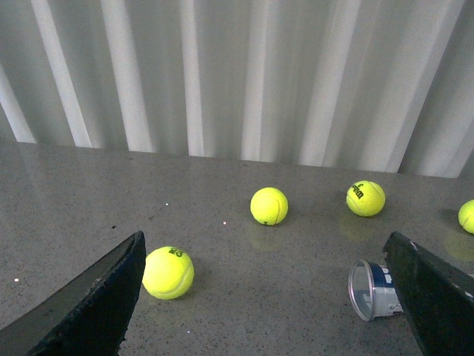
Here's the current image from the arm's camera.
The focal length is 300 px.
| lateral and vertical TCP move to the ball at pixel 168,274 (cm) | left: 9.2, down: 21.0 |
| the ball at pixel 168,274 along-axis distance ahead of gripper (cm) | 17.9 |
